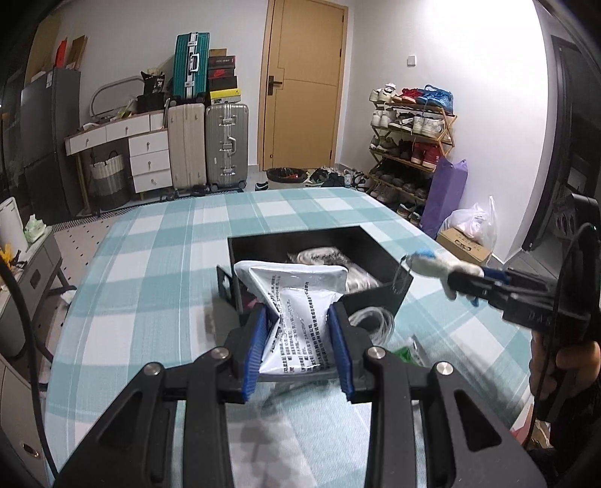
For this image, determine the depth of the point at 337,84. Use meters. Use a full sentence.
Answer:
The point at 337,84 appears at a camera distance of 2.091 m.
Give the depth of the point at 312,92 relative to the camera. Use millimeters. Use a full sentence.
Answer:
The z-distance from the camera to the point at 312,92 is 2065 mm.
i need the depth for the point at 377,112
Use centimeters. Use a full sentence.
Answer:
Along the camera's viewing axis, the point at 377,112 is 149.7 cm out.
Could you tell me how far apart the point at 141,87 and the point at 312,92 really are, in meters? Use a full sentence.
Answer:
In the real scene, the point at 141,87 and the point at 312,92 are separated by 1.712 m, point to point.
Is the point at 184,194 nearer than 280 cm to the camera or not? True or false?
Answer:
true
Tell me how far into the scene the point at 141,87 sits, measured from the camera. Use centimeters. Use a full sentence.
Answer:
The point at 141,87 appears at a camera distance of 119.0 cm.
